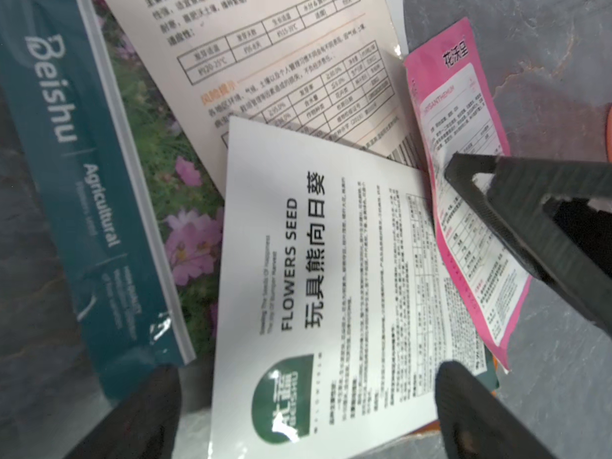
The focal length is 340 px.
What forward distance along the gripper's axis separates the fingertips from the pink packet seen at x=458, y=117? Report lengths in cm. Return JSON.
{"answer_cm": 13.3}
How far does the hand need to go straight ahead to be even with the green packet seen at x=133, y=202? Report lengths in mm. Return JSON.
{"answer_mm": 28}
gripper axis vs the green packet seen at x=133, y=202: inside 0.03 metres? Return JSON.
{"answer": false}
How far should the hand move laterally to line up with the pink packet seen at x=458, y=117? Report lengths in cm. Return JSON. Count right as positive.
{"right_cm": 9.2}
